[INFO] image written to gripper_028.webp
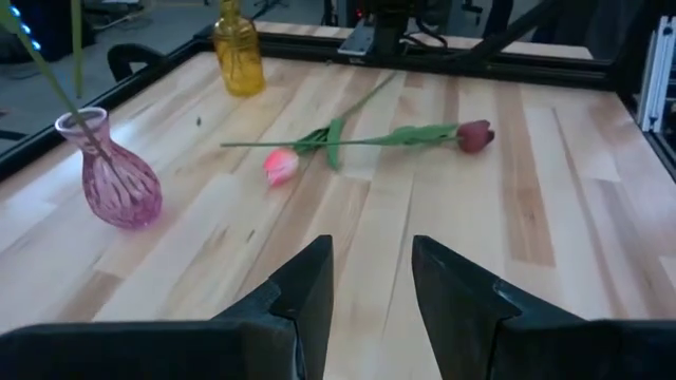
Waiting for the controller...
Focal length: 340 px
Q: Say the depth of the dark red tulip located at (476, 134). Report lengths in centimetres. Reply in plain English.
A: Relative to the camera, the dark red tulip located at (476, 134) sits at a depth of 39.8 centimetres.
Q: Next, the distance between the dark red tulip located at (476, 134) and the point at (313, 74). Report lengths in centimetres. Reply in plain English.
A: The 3D distance between the dark red tulip located at (476, 134) and the point at (313, 74) comes to 30.7 centimetres.
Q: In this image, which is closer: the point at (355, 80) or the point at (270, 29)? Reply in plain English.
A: Measured from the camera, the closer of the point at (355, 80) and the point at (270, 29) is the point at (355, 80).
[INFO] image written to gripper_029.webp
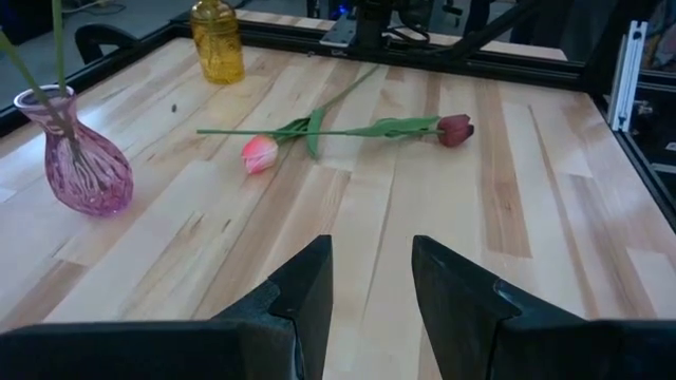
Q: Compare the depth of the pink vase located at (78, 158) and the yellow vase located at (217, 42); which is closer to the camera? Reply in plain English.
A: Out of the pink vase located at (78, 158) and the yellow vase located at (217, 42), closest to the camera is the pink vase.
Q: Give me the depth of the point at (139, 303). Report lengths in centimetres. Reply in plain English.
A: The estimated depth of the point at (139, 303) from the camera is 25.3 centimetres.
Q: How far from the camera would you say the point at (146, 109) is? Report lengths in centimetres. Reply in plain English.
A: Along the camera's viewing axis, the point at (146, 109) is 45.0 centimetres out.
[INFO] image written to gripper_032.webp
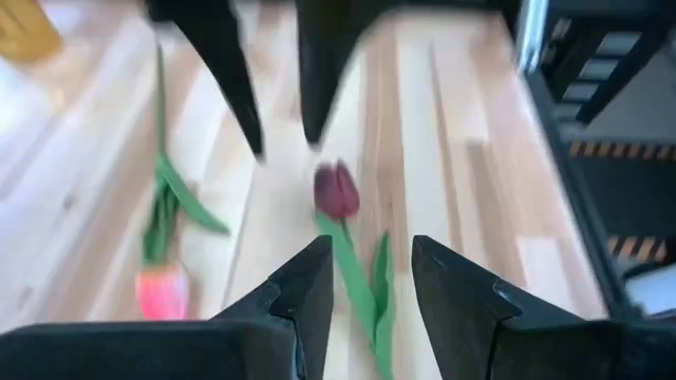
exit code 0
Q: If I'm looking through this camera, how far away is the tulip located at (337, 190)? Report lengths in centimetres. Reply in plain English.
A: The depth of the tulip located at (337, 190) is 25.3 centimetres.
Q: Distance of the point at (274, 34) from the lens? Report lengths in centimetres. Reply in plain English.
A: In camera coordinates, the point at (274, 34) has a depth of 41.8 centimetres.
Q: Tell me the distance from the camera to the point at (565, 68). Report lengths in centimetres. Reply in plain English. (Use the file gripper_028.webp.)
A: Judging by eye, the point at (565, 68) is 55.5 centimetres from the camera.
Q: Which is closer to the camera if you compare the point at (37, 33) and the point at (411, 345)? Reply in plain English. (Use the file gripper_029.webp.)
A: Out of the point at (37, 33) and the point at (411, 345), closest to the camera is the point at (411, 345).
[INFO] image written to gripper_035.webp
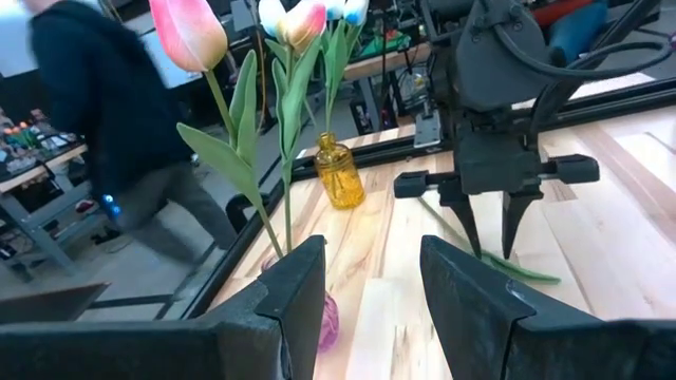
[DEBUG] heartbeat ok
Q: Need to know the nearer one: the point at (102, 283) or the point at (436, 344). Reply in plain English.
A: The nearer to the camera, of the point at (102, 283) and the point at (436, 344), is the point at (436, 344).
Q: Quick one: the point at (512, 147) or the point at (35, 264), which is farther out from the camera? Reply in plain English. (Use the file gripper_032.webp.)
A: Of the point at (35, 264) and the point at (512, 147), the more remote from the camera is the point at (512, 147).
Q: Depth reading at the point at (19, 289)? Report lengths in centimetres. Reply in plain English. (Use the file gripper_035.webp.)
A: Judging by eye, the point at (19, 289) is 291.6 centimetres from the camera.
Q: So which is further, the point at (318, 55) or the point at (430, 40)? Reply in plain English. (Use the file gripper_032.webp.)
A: Looking at the point at (318, 55) and the point at (430, 40), the one further back is the point at (430, 40).
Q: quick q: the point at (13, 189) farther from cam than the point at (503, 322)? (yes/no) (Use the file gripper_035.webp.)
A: yes
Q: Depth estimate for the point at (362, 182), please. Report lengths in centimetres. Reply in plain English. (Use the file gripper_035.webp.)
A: The picture puts the point at (362, 182) at a depth of 65.7 centimetres.
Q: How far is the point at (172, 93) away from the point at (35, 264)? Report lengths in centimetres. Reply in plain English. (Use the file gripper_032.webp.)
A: The distance of the point at (172, 93) from the point at (35, 264) is about 19.6 centimetres.
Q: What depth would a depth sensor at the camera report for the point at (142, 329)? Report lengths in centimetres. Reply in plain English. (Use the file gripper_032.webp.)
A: The camera sees the point at (142, 329) at a depth of 3.5 centimetres.
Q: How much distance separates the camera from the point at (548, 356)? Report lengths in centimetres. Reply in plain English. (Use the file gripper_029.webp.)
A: The z-distance from the camera to the point at (548, 356) is 4.6 centimetres.
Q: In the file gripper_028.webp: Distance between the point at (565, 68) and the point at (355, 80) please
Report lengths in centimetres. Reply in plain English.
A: The straight-line distance between the point at (565, 68) and the point at (355, 80) is 34.5 centimetres.
